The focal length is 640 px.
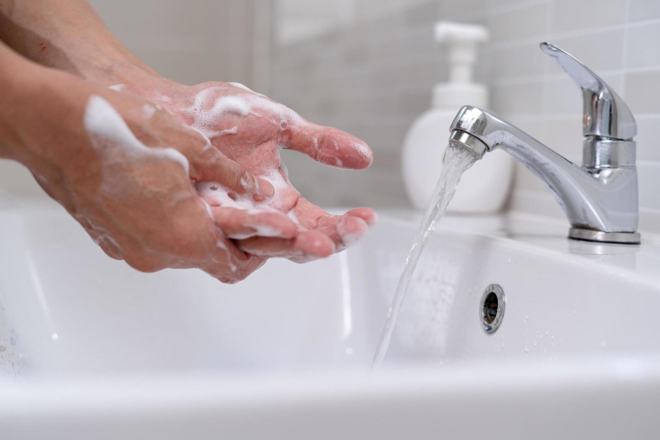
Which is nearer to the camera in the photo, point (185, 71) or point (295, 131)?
point (295, 131)

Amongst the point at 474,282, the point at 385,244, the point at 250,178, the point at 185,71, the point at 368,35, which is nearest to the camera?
the point at 250,178

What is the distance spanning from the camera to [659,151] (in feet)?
2.14

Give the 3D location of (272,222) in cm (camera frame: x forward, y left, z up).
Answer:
(43, 4, 0)

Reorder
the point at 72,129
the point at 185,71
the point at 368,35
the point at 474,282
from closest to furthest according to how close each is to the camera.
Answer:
the point at 72,129 < the point at 474,282 < the point at 368,35 < the point at 185,71

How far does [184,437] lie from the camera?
247mm

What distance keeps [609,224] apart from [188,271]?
1.58ft

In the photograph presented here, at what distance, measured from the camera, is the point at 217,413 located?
0.81ft

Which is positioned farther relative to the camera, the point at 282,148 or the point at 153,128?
the point at 282,148

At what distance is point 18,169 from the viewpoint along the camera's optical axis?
1.44 metres

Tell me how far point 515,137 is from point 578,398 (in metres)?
0.36

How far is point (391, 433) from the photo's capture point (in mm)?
262

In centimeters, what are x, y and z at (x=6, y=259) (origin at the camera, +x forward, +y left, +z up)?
(73, 37, -5)

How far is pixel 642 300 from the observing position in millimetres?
447

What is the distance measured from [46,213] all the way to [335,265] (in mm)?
383

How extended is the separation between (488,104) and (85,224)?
0.62 metres

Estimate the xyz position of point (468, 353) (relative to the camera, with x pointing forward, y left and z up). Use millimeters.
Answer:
(621, -135, -130)

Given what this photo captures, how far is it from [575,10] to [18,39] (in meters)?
0.61

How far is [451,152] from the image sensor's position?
1.95 ft

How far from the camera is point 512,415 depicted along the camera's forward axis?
0.27 m

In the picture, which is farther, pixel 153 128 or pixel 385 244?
pixel 385 244

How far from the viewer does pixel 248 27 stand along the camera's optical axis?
171cm

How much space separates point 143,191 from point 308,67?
3.71 feet
